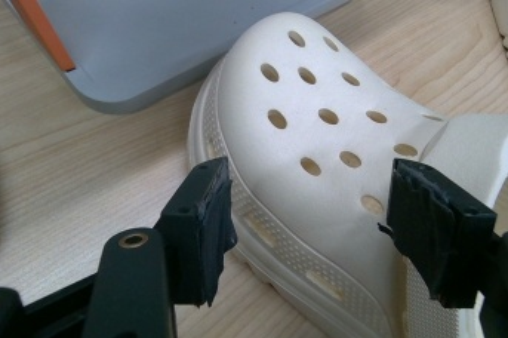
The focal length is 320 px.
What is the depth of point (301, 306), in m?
0.155
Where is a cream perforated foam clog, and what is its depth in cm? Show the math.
Position in the image: (310, 123)
Edge pixels: (307, 316), (402, 95)
Size in pixels = sqrt((402 - 307)**2 + (316 - 95)**2) = 241 px
Actual size ~ 11.2 cm
Depth = focal length * actual size / size in pixels = 320 * 11.2 / 241 = 14.9 cm
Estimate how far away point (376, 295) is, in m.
0.121
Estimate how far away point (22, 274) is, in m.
0.142
